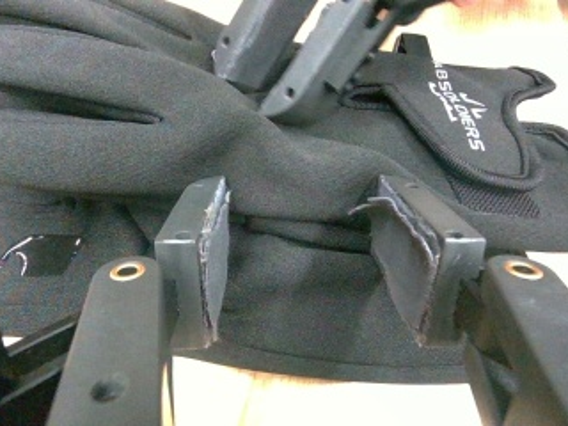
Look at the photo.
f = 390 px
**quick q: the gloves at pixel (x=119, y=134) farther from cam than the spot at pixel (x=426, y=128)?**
no

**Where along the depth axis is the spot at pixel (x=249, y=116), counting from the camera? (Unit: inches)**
3.8 in

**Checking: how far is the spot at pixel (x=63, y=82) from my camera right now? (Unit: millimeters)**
89 mm

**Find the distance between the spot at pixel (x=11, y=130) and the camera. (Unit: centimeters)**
8.7 cm

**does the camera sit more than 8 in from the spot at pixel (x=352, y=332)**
no

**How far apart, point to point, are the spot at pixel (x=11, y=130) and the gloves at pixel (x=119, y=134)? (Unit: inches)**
1.0 in

